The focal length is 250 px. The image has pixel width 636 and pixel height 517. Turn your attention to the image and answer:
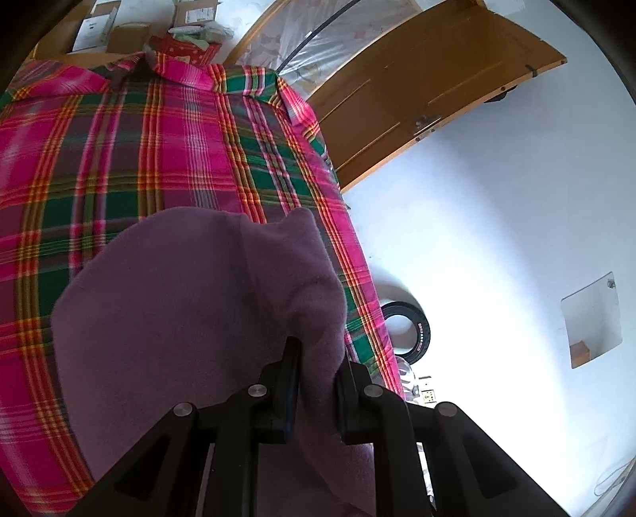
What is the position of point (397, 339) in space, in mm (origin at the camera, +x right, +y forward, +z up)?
(514, 1437, -374)

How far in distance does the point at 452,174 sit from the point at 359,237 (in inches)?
29.79

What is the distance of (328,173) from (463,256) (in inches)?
40.59

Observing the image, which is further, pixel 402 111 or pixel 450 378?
pixel 450 378

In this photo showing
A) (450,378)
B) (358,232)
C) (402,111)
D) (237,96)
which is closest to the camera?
(237,96)

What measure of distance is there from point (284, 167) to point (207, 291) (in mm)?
303

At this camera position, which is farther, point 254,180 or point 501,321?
point 501,321

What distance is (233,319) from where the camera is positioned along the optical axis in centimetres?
13.8

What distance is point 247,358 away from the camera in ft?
0.438

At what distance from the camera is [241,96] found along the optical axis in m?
0.370

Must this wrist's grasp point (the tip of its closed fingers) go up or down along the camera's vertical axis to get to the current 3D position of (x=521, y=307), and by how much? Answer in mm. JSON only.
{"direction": "down", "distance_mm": 109}

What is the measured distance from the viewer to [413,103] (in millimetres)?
960

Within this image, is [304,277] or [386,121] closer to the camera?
[304,277]

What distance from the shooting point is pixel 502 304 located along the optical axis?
3.318 feet

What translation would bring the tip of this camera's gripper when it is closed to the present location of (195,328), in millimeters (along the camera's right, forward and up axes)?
(-72, 2, 6)

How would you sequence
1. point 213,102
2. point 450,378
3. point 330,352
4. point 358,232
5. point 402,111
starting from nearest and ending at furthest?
point 330,352 < point 213,102 < point 402,111 < point 450,378 < point 358,232

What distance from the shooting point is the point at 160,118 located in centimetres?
23.0

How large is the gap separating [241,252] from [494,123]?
1489 millimetres

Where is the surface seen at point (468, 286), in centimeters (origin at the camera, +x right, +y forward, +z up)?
(83.1, 114.1, -3.5)

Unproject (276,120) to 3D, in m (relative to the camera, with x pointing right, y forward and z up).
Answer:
(-0.080, 0.418, 0.327)

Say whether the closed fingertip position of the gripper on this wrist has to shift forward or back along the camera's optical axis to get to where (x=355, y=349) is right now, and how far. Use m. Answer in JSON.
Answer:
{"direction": "forward", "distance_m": 0.200}

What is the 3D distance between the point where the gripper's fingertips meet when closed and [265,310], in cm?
3.3

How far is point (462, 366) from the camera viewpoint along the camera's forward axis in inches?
47.18

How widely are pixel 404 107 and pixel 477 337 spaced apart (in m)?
1.326

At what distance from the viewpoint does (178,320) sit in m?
0.130

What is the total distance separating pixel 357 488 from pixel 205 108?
47.2cm

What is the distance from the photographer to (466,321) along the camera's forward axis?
1.164 m
